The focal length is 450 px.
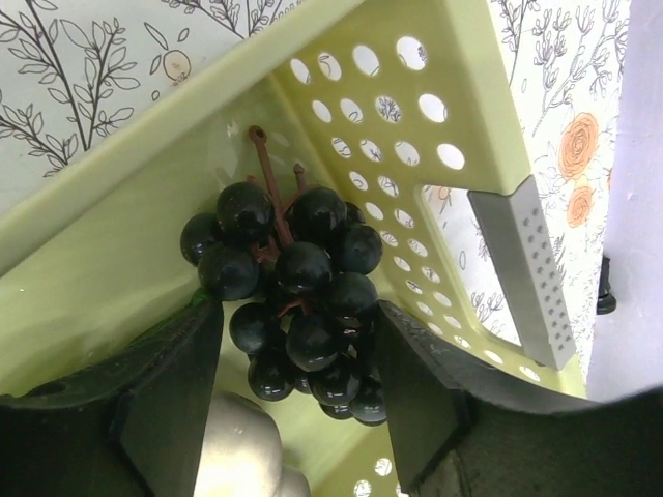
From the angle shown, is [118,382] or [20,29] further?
[20,29]

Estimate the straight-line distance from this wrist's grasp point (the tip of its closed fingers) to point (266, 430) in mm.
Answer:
56

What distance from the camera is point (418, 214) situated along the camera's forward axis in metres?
0.15

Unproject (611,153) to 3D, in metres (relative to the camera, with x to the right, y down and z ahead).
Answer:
(0.178, -0.061, 0.295)

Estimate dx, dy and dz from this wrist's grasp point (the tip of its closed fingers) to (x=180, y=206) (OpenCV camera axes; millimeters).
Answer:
(-40, -35, 1)

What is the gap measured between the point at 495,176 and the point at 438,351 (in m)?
0.05

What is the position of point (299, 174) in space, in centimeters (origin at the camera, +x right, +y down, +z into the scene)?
(-1.2, -2.8, 17.1)

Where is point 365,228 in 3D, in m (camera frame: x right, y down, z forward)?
(0.011, -0.007, 0.149)

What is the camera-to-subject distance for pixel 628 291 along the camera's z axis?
0.34 meters

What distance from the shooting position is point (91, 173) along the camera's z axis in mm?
61

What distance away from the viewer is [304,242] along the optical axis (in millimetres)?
141

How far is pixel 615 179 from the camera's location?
317mm

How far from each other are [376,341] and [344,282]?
2.3cm

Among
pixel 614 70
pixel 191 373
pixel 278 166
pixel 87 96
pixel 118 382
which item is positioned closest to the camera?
pixel 118 382

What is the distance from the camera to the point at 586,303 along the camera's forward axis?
13.29 inches

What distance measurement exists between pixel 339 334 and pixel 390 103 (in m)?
0.07

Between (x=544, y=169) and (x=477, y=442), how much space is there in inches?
9.13

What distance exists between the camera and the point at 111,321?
148 millimetres

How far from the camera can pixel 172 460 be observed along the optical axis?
3.63 inches

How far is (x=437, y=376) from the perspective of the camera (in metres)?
0.08

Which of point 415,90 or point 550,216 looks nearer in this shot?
point 415,90

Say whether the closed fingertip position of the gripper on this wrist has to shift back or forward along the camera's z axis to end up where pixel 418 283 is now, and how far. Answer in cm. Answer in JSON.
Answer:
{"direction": "forward", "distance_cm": 4.1}

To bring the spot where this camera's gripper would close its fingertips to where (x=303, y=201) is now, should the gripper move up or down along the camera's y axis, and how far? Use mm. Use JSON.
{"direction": "up", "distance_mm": 35}

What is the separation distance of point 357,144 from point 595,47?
0.19m

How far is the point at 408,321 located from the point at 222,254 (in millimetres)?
58

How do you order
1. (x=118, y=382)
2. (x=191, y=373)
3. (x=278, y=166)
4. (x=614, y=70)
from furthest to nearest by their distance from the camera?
(x=614, y=70) > (x=278, y=166) > (x=191, y=373) > (x=118, y=382)

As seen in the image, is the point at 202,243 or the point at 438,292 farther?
the point at 438,292
